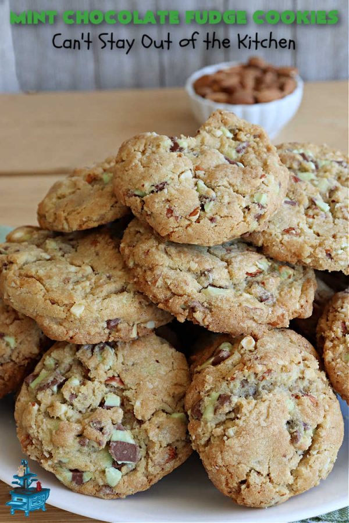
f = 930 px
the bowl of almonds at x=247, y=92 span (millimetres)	90
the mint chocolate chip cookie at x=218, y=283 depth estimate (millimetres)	431
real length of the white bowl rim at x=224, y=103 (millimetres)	94
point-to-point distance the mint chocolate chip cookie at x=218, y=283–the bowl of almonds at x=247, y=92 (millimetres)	317
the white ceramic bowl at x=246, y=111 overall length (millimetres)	85
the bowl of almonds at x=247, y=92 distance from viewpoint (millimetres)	713
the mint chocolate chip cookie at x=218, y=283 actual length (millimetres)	90
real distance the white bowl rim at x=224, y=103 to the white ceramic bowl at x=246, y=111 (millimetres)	19
